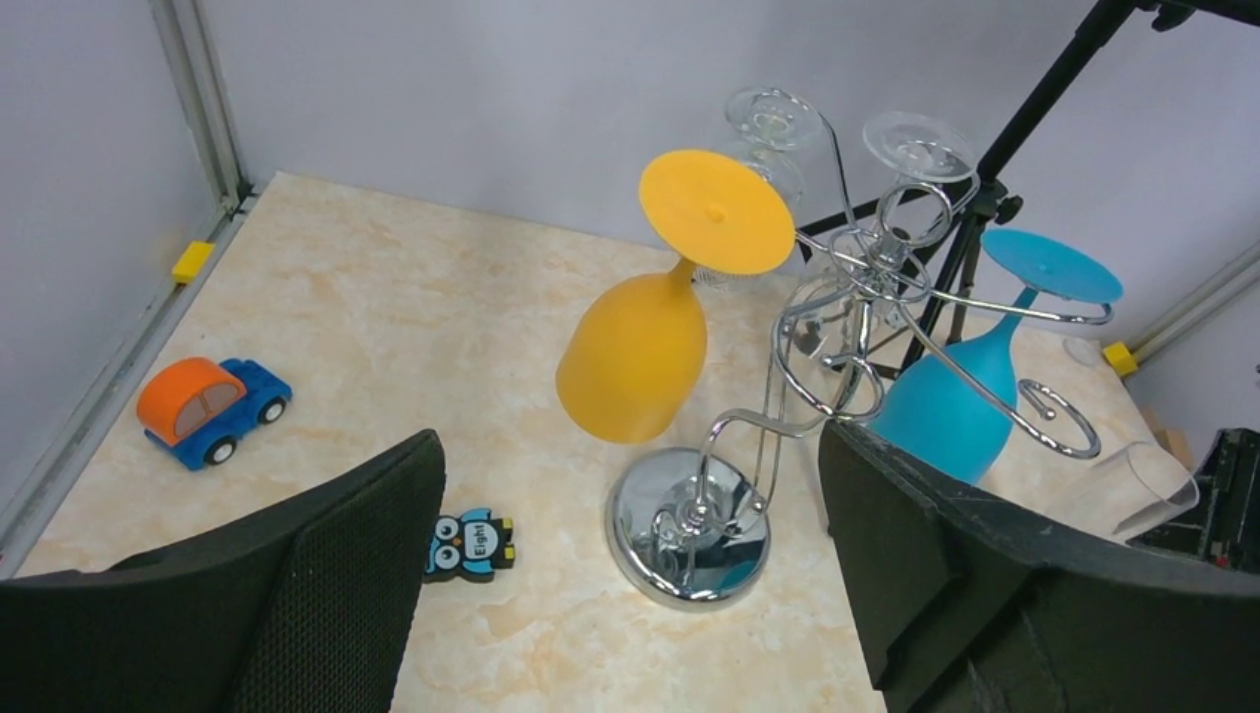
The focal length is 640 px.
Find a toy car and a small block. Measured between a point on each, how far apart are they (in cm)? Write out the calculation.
Toy car: at (207, 400), depth ≈ 47.0 cm
Small block: at (198, 248), depth ≈ 66.2 cm
Difference in the image plane ≈ 20.1 cm
Depth difference = 66.2 - 47.0 = 19.2 cm
Total distance = sqrt(difference in the image plane^2 + depth difference^2) = sqrt(20.1^2 + 19.2^2) = 27.8 cm
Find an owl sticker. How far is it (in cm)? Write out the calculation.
Position in the image: (470, 548)
Opposite edges: (469, 511), (469, 580)
Apparent size = 580 - 511 = 69 px
True size ≈ 5.2 cm
Depth = focal length * true size / apparent size = 640 * 5.2 / 69 = 48.2 cm
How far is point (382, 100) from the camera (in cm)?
65.8
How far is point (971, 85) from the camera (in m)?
0.639
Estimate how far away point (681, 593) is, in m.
0.512
